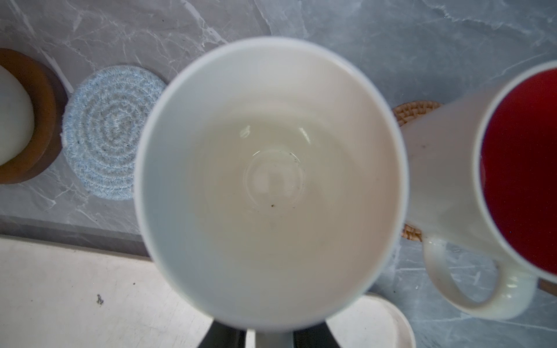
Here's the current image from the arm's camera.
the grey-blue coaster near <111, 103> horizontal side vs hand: Left.
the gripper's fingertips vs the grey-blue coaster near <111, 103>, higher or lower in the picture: Lower.
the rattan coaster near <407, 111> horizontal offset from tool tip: Right 0.114 meters.
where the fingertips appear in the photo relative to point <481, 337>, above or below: Above.
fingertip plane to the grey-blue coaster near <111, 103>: 0.113 meters.
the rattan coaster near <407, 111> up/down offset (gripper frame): Up 0.054 meters.
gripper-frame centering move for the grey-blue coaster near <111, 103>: Left 0.135 meters, up 0.059 meters.
